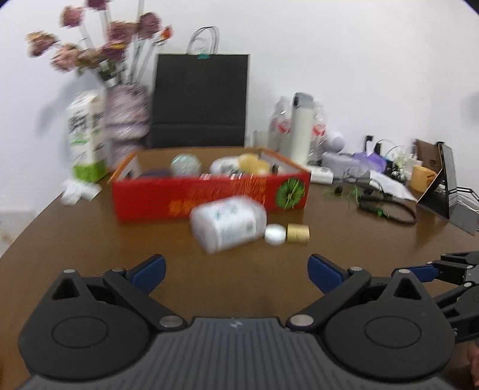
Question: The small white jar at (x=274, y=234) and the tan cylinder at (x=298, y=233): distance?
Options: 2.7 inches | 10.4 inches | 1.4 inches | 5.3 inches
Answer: 1.4 inches

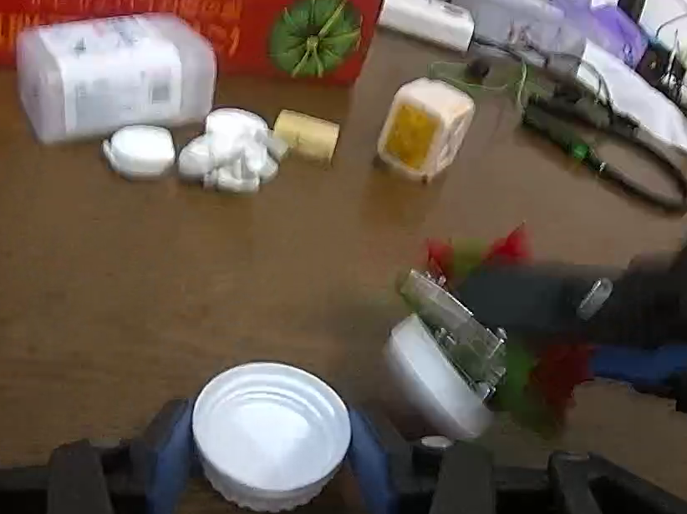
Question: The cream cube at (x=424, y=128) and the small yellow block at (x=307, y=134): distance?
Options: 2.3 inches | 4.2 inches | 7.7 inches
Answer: 2.3 inches

